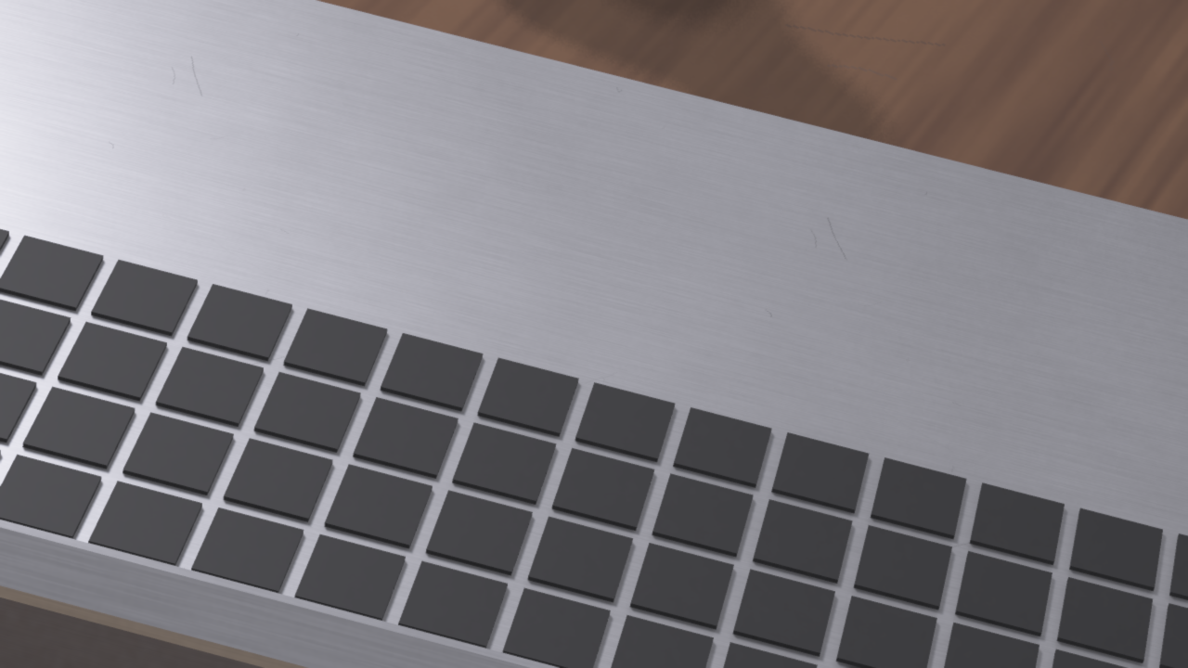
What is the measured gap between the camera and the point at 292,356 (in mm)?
657

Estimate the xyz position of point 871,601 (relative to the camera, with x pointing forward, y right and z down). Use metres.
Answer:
(0.630, 0.050, 0.049)

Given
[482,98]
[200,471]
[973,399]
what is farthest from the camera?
[482,98]

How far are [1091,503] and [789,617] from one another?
0.071 m

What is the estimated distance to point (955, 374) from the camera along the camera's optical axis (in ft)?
2.233

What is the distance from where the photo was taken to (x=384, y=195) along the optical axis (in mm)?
697

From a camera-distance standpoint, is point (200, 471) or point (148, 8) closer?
point (200, 471)

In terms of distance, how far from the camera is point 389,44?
0.733 metres

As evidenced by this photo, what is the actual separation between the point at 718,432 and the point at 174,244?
11.3 cm

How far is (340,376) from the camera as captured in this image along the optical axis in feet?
2.147

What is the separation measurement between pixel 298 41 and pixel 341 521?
14.1 centimetres

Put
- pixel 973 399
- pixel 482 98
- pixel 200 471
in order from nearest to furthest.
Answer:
pixel 200 471 → pixel 973 399 → pixel 482 98

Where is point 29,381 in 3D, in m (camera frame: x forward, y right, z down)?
(0.642, -0.104, 0.009)

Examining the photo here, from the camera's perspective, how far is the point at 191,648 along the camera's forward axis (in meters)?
0.363

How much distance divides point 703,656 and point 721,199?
128mm

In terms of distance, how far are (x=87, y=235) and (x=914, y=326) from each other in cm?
16.4

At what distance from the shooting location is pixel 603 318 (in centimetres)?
67.8

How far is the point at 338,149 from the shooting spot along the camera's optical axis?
70.5 centimetres

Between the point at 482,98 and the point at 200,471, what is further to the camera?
the point at 482,98

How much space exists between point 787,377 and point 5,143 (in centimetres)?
16.3

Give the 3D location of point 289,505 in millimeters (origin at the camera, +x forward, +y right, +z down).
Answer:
(628, -55, 31)

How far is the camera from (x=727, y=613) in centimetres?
62.4

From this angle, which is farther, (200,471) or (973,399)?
(973,399)
